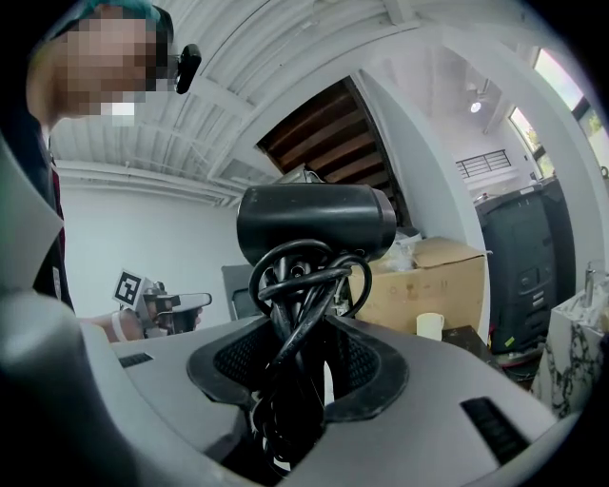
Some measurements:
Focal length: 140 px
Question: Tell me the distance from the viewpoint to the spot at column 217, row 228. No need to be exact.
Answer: ~7 ft

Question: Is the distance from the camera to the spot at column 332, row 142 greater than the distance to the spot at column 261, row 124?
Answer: Yes

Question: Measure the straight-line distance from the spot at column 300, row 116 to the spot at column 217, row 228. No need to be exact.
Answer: ~7 ft

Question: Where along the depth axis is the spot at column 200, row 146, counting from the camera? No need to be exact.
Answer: ~4 ft

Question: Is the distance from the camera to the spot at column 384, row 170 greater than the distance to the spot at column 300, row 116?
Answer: Yes

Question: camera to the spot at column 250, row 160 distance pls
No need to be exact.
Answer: ~5 ft

